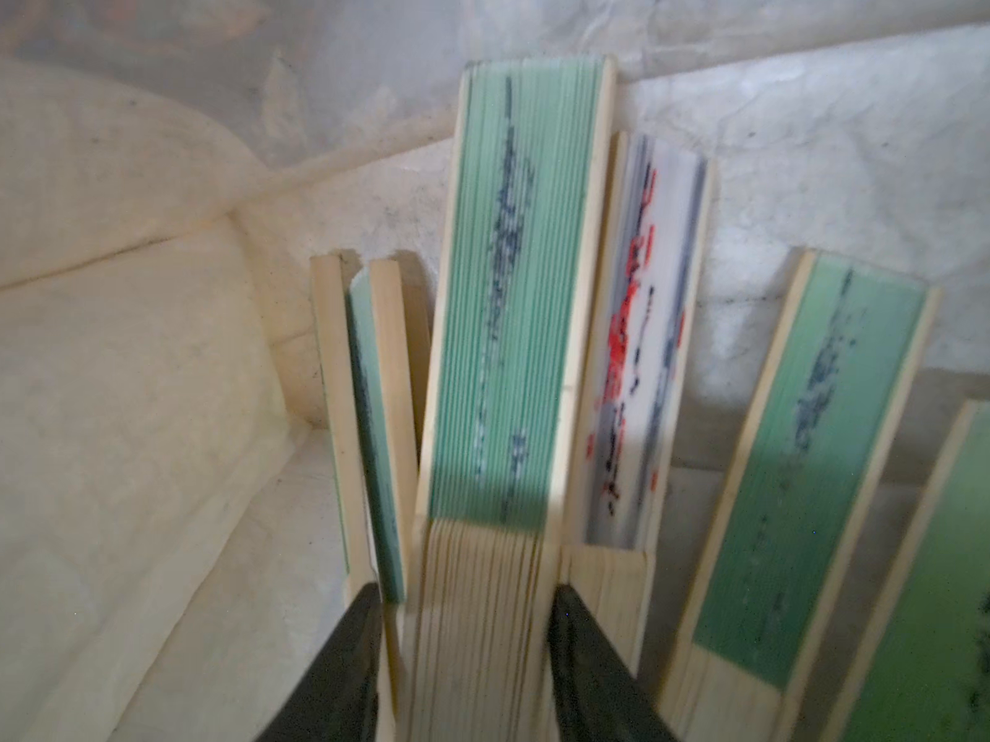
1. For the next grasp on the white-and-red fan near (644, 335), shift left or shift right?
right
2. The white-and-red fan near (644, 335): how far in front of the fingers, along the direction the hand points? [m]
0.038
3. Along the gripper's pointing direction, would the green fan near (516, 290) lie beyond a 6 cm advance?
No.
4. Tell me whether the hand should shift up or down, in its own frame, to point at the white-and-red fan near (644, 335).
up
